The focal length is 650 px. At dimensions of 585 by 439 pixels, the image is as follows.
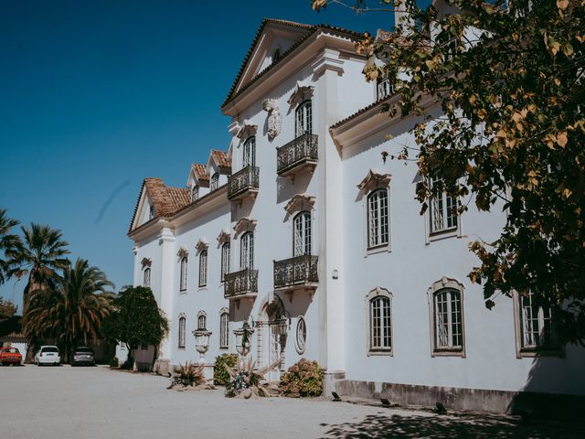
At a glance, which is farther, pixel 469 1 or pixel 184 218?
pixel 184 218

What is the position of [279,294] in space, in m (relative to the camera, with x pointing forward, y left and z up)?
(23.03, 0.47, -2.67)

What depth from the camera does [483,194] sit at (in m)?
8.52

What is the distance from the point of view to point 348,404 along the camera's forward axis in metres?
17.4

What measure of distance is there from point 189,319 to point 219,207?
638 centimetres

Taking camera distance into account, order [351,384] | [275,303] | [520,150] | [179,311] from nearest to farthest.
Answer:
1. [520,150]
2. [351,384]
3. [275,303]
4. [179,311]

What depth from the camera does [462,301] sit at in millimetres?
16109

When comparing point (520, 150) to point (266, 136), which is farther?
point (266, 136)

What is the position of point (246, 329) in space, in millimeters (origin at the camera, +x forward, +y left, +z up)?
(24594, 1744, -4161)

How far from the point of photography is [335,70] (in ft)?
71.1

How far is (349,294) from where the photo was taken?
2031 cm

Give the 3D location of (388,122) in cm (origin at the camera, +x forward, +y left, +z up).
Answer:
(1933, -286, 289)

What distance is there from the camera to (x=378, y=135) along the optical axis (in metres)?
19.8

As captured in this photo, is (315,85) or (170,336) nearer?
(315,85)

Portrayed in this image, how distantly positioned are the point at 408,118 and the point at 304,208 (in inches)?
201

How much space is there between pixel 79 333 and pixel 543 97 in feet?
157

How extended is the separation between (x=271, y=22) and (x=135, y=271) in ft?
72.8

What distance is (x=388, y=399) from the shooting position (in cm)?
1794

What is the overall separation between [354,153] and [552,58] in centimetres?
1237

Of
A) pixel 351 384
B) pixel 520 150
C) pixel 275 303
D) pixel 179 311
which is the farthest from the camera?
pixel 179 311

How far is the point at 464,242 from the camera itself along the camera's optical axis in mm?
16234

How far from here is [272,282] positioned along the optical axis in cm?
2352

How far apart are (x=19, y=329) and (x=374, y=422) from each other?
5113 cm
